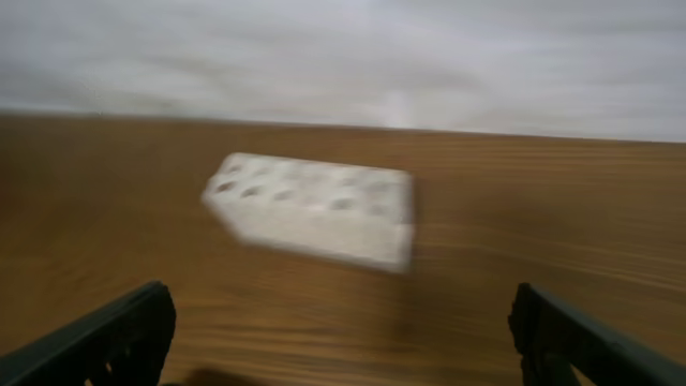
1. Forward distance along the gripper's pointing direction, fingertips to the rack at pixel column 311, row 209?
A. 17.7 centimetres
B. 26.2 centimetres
A
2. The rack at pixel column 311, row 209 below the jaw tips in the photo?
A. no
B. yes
A
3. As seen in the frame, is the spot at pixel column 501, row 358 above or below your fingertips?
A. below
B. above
A
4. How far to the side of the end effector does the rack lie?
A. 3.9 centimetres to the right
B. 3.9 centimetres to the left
B
